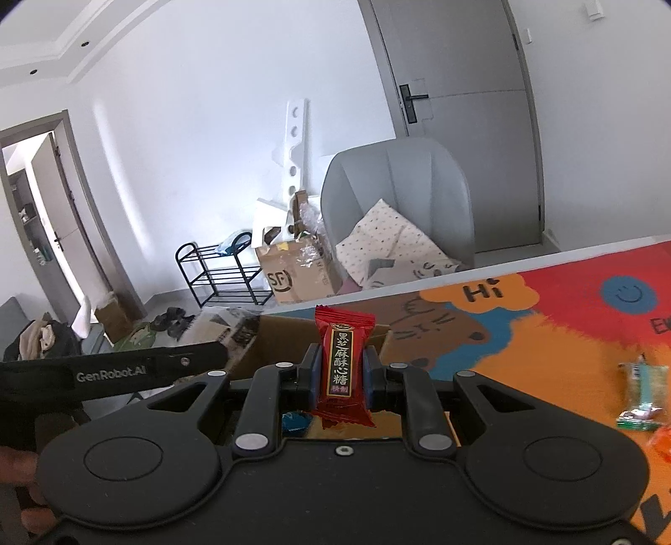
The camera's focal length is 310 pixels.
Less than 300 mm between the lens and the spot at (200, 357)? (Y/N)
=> Y.
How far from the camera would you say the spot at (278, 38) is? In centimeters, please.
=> 142.5 cm.
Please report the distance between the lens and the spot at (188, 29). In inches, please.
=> 54.9 in.
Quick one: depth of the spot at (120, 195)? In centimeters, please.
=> 204.4 cm.
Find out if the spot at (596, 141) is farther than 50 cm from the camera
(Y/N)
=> Y.
